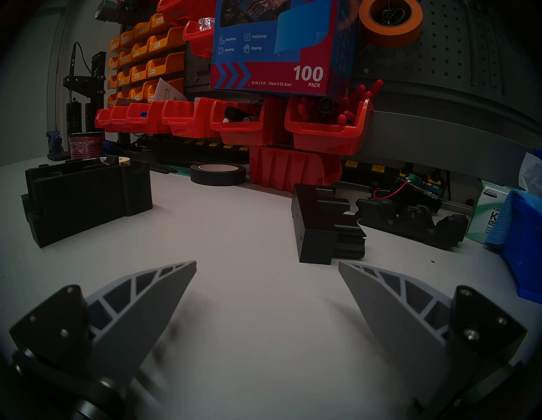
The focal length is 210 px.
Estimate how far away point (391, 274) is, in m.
0.081
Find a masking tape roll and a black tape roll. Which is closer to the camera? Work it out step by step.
Masking tape roll: pixel (390, 37), depth ≈ 27.7 cm
Black tape roll: pixel (206, 174), depth ≈ 36.7 cm
Depths: 27.7 < 36.7
Answer: masking tape roll
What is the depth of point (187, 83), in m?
0.574
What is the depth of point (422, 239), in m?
0.213
